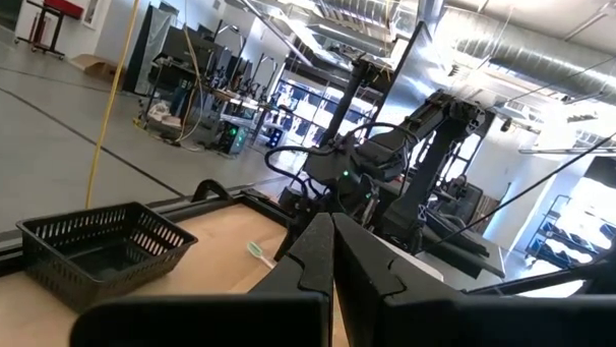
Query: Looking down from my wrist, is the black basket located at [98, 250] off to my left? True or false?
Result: true
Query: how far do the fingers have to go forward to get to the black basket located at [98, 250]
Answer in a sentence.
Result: In the gripper's forward direction, the gap from the tips to the black basket located at [98, 250] measures 24.1 centimetres.
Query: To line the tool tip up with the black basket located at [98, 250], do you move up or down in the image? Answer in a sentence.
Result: For the jaws to point directly at the black basket located at [98, 250], the camera frame direction is down.
